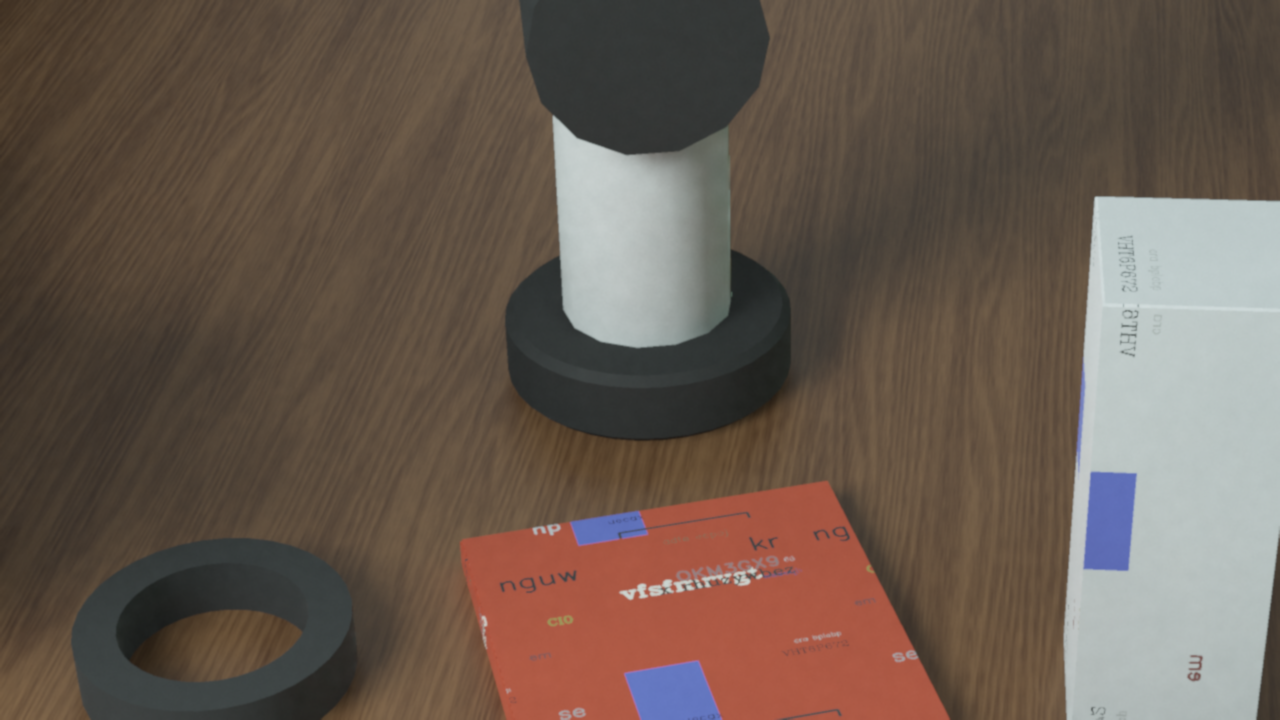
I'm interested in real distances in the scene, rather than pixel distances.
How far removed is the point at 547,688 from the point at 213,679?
13.8 cm

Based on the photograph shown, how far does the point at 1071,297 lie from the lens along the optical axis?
126.8cm

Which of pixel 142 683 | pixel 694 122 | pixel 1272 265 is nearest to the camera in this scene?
pixel 1272 265

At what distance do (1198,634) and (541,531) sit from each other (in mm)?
289

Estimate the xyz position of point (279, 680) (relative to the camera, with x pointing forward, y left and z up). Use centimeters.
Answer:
(100.2, 13.8, -12.3)

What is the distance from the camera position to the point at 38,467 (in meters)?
1.17

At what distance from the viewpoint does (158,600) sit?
41.83 inches

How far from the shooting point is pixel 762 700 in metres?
1.00

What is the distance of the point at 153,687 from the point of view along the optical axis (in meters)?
1.00

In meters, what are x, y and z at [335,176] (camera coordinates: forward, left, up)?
(1.397, 0.163, 0.098)

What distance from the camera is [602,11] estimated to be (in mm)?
1069

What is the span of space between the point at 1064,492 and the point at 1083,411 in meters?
0.17

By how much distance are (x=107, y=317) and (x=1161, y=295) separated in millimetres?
594

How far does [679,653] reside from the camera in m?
1.02

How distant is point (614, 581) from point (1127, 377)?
10.40 inches

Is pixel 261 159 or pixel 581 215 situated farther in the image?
pixel 261 159

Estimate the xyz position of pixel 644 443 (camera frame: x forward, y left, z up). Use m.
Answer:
(1.173, -0.002, -0.038)

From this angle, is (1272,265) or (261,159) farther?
(261,159)

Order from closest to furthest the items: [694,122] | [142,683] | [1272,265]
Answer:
[1272,265]
[142,683]
[694,122]

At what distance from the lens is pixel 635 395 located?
3.796 feet

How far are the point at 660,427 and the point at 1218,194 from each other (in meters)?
0.36

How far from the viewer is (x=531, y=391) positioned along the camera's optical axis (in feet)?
3.90
